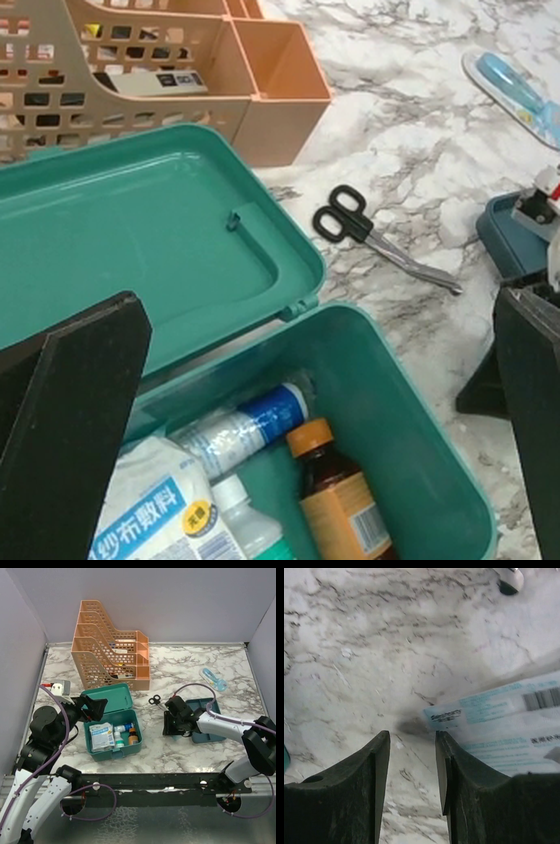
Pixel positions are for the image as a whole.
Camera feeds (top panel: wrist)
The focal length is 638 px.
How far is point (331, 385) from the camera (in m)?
0.412
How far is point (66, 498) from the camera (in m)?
0.106
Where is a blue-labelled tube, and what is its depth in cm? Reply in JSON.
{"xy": [239, 424], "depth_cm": 39.4}
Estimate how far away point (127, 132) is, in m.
0.436
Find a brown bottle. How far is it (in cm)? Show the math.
Location: (341, 510)
Edge pixels: (306, 517), (370, 490)
Apparent size = √((370 − 306)² + (517 − 490)²) = 69 px
Physical size ≈ 4.3 cm
Depth = focal length × physical size ÷ apparent size = 638 × 4.3 ÷ 69 = 39.8 cm
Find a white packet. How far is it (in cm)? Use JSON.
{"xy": [158, 543], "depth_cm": 30.7}
